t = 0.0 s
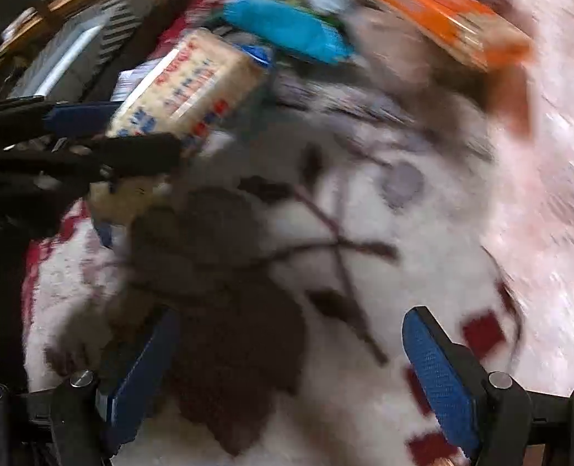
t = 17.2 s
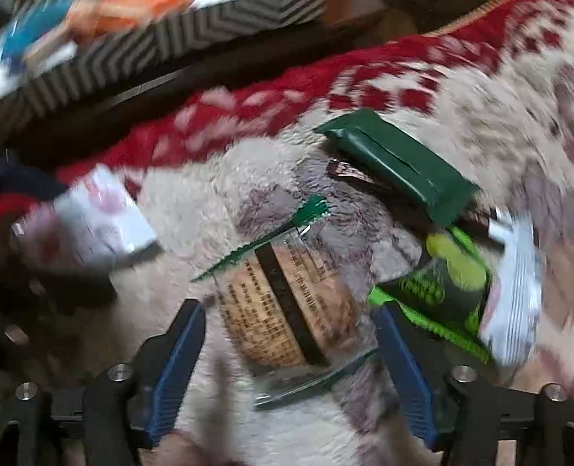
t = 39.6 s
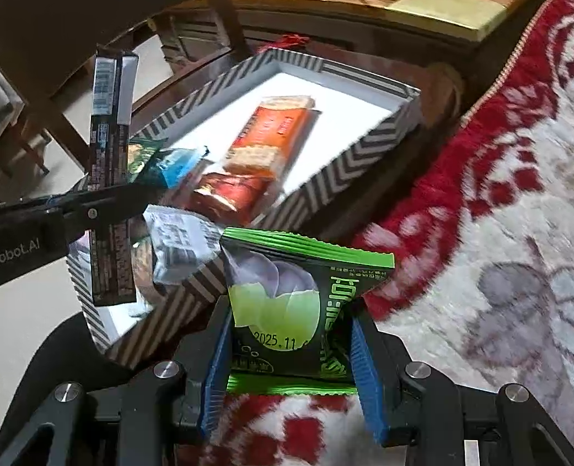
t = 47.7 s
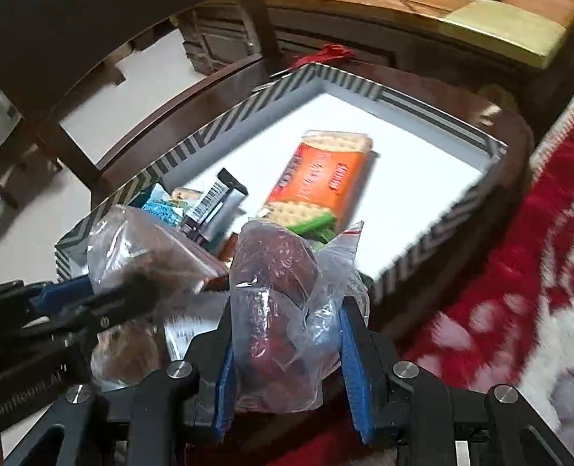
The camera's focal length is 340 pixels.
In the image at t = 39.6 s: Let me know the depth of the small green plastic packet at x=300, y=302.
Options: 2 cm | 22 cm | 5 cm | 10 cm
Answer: 10 cm
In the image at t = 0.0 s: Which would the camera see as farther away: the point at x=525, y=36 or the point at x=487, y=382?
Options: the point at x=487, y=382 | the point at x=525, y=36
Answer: the point at x=525, y=36
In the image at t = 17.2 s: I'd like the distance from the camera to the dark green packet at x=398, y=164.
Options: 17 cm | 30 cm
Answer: 17 cm
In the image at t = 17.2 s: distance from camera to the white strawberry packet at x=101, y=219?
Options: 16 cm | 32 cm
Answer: 16 cm
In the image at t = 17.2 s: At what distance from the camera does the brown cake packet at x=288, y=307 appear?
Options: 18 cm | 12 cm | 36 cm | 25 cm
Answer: 12 cm
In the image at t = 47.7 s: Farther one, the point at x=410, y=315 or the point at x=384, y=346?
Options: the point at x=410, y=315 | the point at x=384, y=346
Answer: the point at x=410, y=315
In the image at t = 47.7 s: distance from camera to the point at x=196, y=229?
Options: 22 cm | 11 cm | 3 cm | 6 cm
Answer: 22 cm
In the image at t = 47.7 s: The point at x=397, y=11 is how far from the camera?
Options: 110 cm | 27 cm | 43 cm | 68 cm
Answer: 43 cm
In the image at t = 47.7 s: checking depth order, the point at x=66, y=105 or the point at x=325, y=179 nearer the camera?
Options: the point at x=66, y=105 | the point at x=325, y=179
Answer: the point at x=325, y=179
